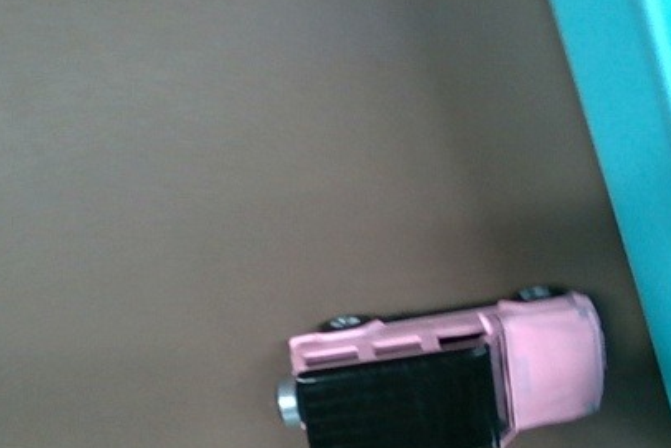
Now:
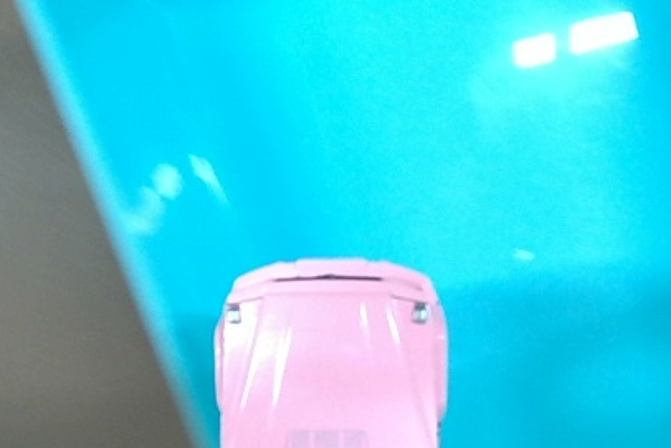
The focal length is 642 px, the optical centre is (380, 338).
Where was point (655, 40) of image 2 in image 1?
out of view
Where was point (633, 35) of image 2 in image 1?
out of view
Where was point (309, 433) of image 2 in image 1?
out of view
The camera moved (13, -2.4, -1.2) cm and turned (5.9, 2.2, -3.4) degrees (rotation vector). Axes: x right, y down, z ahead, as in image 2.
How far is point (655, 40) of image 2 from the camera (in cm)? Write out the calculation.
Match in image 1: out of view, so can't triangulate
Depth ~ 26.3 cm
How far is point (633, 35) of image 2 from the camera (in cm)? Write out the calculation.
Match in image 1: out of view, so can't triangulate
Depth ~ 26.3 cm
